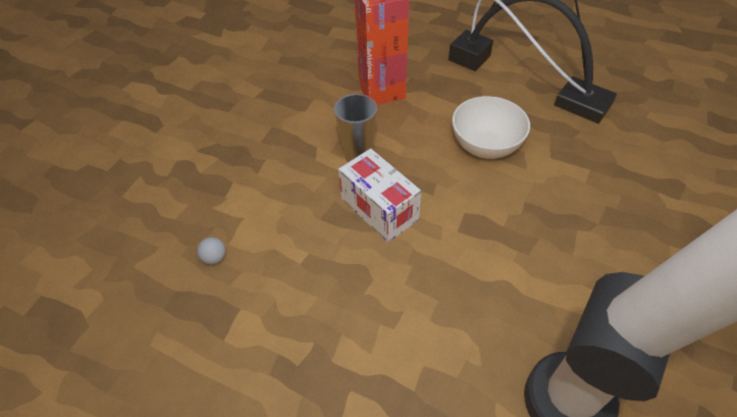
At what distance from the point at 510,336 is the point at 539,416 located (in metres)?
0.116

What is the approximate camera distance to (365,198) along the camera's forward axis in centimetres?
77.2

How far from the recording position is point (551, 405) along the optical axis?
61.0cm

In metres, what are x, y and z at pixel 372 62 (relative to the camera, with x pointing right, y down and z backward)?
(0.007, -0.253, -0.907)

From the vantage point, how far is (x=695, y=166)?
87.2 centimetres

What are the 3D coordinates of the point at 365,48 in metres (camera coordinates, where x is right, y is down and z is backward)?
(-0.005, -0.273, -0.893)

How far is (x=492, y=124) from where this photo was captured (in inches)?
36.63

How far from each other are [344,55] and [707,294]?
863 millimetres

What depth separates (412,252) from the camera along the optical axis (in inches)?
30.89

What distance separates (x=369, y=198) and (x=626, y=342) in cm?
40.5

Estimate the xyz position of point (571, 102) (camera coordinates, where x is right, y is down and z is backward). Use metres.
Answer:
(0.367, -0.192, -0.942)

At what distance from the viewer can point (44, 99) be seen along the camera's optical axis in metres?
1.022

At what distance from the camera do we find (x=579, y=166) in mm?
879

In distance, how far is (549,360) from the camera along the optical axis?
64.2 cm

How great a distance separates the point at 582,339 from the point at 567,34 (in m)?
0.838

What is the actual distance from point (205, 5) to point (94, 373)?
33.87 inches

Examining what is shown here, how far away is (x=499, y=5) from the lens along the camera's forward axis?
91.4cm
